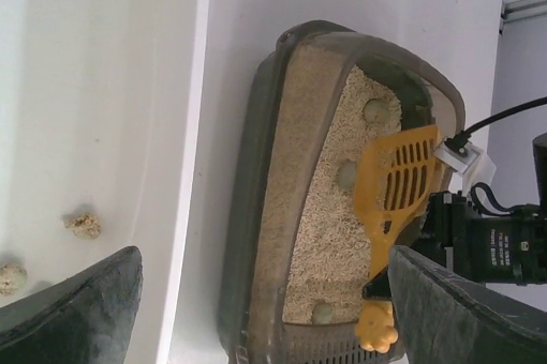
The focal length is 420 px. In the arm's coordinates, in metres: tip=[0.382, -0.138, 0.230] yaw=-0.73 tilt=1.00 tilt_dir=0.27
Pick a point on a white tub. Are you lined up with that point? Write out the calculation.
White tub: at (65, 54)
Going straight down, the gripper lands at: (86, 211)
Offset right in the picture ~ -0.009 m
Offset up in the picture ~ 0.112 m
Picture right, in the arm's axes = (cos(yaw), sin(yaw)) = (cos(-0.73), sin(-0.73)) = (0.745, -0.667)
Picture up, in the arm's axes = (-sin(yaw), cos(yaw)) = (0.667, 0.745)
Move = offset right * picture right + offset up * picture up = -0.009 * (0.745, -0.667) + 0.112 * (0.667, 0.745) = (0.068, 0.089) m
New position = tip + move = (0.382, -0.138) + (0.068, 0.089) = (0.450, -0.049) m
Length of the move = sqrt(0.068**2 + 0.089**2) = 0.112 m
Lined up (within 0.02 m)? 0.112 >= 0.02, so no
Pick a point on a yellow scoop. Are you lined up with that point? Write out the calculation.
Yellow scoop: at (399, 169)
Going straight down, the gripper lands at: (86, 211)
Offset right in the picture ~ 0.283 m
Offset up in the picture ~ 0.028 m
Picture right, in the arm's axes = (cos(yaw), sin(yaw)) = (cos(-0.73), sin(-0.73)) = (0.745, -0.667)
Picture up, in the arm's axes = (-sin(yaw), cos(yaw)) = (0.667, 0.745)
Move = offset right * picture right + offset up * picture up = 0.283 * (0.745, -0.667) + 0.028 * (0.667, 0.745) = (0.230, -0.168) m
New position = tip + move = (0.382, -0.138) + (0.230, -0.168) = (0.612, -0.306) m
Length of the move = sqrt(0.230**2 + (-0.168)**2) = 0.285 m
Lined up (within 0.02 m)? 0.285 >= 0.02, so no
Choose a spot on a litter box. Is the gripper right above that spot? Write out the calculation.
Litter box: at (284, 359)
Going straight down, the gripper lands at: (86, 211)
Offset right in the picture ~ 0.138 m
Offset up in the picture ~ -0.134 m
Picture right, in the arm's axes = (cos(yaw), sin(yaw)) = (cos(-0.73), sin(-0.73)) = (0.745, -0.667)
Picture up, in the arm's axes = (-sin(yaw), cos(yaw)) = (0.667, 0.745)
Move = offset right * picture right + offset up * picture up = 0.138 * (0.745, -0.667) + (-0.134) * (0.667, 0.745) = (0.013, -0.192) m
New position = tip + move = (0.382, -0.138) + (0.013, -0.192) = (0.395, -0.330) m
Length of the move = sqrt(0.013**2 + (-0.192)**2) = 0.192 m
Lined up (within 0.02 m)? 0.192 >= 0.02, so no
